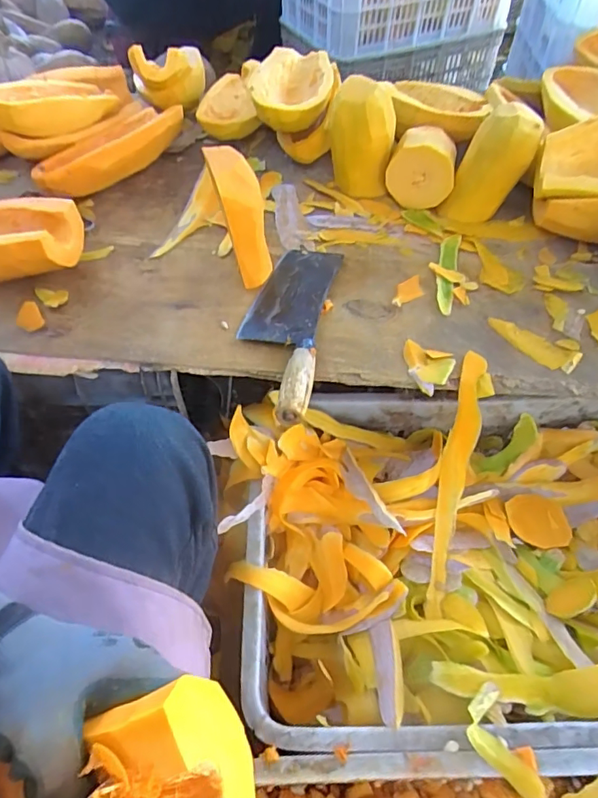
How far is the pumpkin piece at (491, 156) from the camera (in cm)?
63.9
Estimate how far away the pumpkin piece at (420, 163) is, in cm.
67.0
